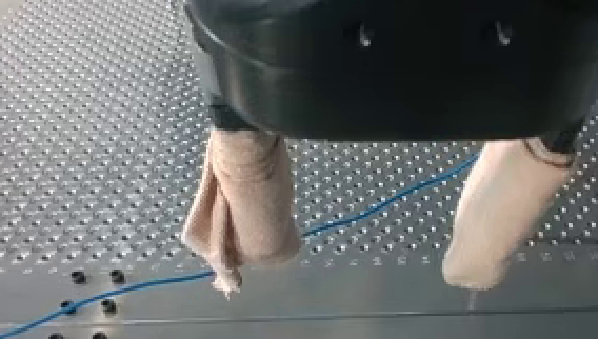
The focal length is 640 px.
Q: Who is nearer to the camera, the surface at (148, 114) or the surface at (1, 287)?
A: The surface at (1, 287) is nearer.
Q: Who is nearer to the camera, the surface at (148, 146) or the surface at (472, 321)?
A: The surface at (472, 321) is nearer.
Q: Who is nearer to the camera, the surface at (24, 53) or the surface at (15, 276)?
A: The surface at (15, 276) is nearer.
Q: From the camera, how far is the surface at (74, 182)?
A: 60.6cm or so.
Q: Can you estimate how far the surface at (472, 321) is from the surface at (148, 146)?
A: The distance is about 35.7cm.
